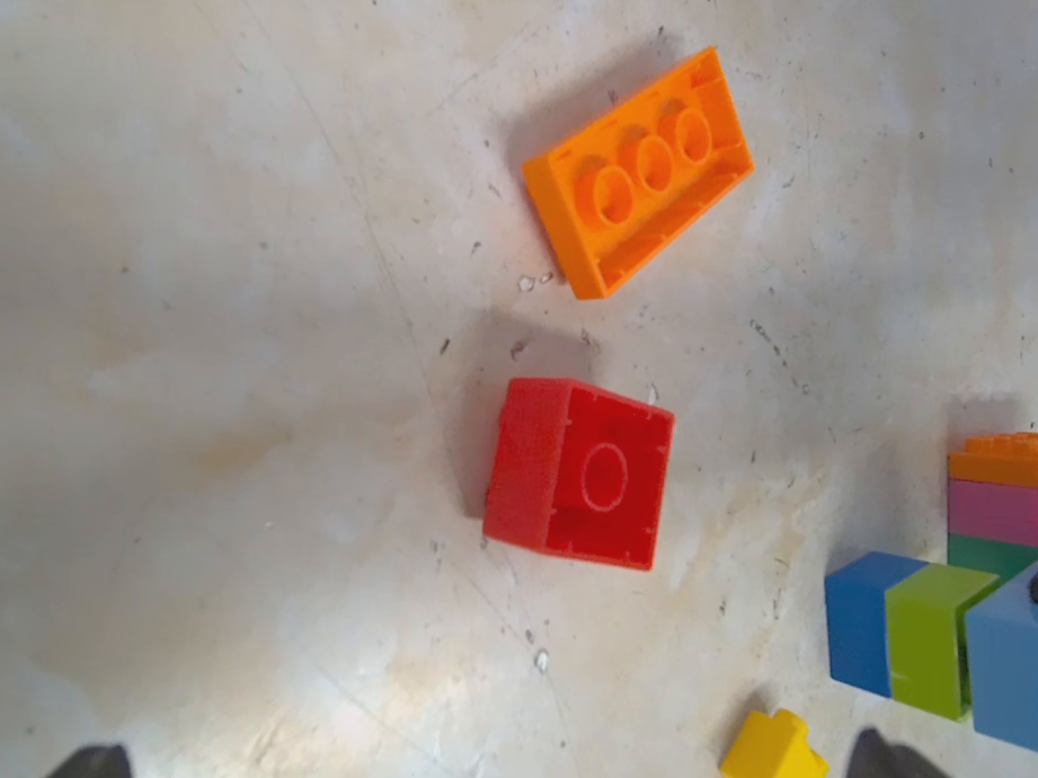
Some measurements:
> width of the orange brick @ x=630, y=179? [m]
0.031m
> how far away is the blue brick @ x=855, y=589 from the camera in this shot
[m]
0.228m
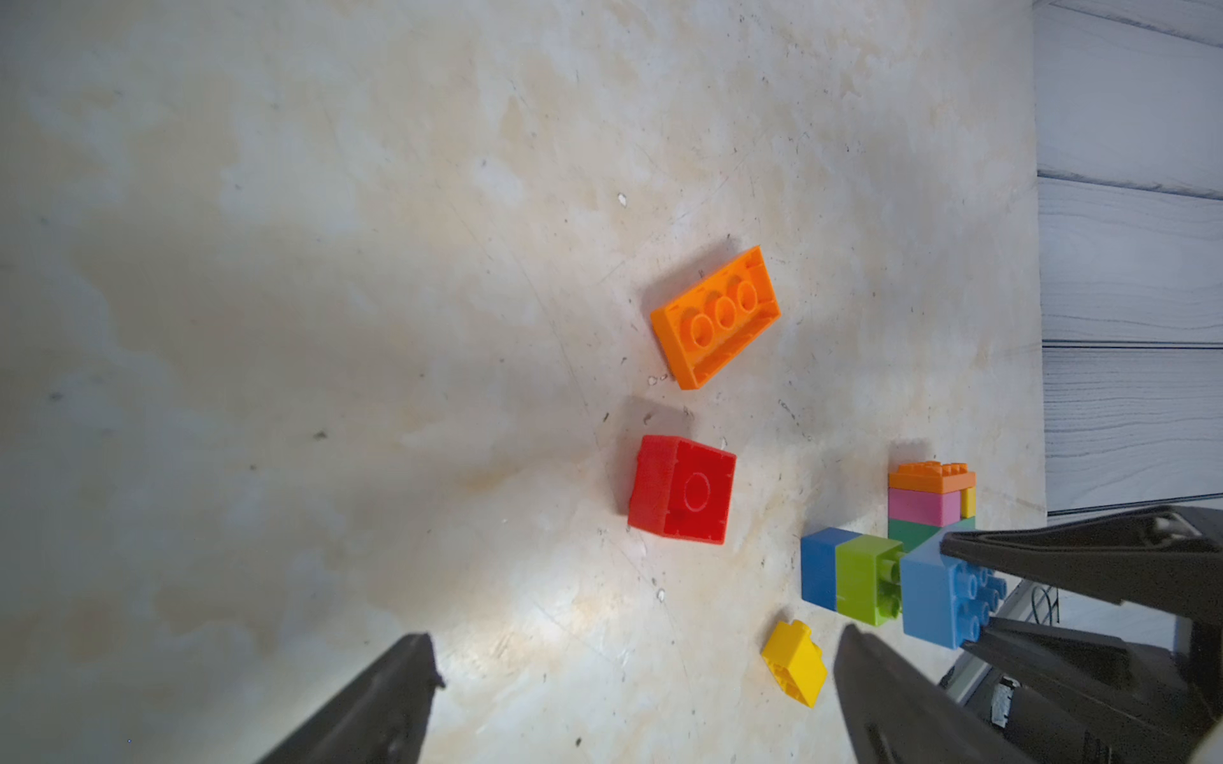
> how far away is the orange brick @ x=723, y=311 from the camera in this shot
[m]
0.178m
